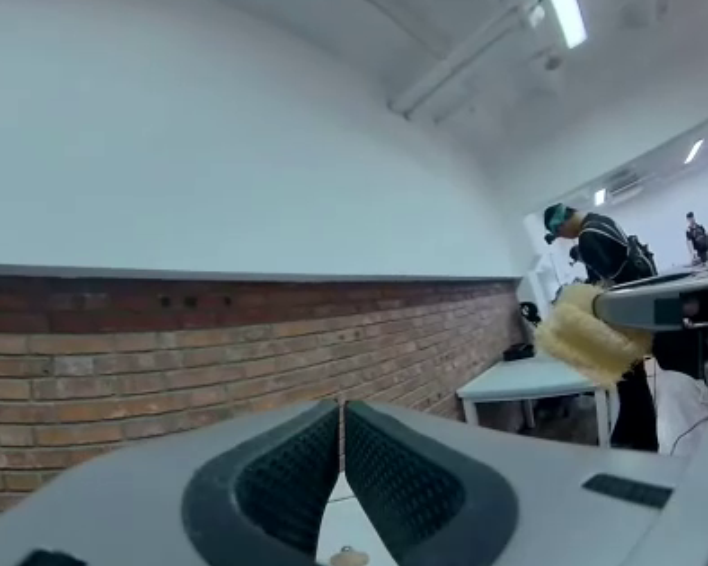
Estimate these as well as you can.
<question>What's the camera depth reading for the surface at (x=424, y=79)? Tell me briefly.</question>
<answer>About 163cm.</answer>
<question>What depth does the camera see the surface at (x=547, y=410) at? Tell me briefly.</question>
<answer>Approximately 225cm.</answer>
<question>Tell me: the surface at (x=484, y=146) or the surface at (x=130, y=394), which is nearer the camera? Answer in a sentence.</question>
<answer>The surface at (x=130, y=394) is in front.</answer>
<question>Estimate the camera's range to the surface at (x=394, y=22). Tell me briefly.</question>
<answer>About 140cm.</answer>
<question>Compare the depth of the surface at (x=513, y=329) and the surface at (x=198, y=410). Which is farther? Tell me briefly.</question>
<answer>Looks like the surface at (x=513, y=329).</answer>
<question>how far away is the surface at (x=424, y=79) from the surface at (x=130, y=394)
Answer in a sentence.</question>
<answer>That's roughly 233cm.</answer>
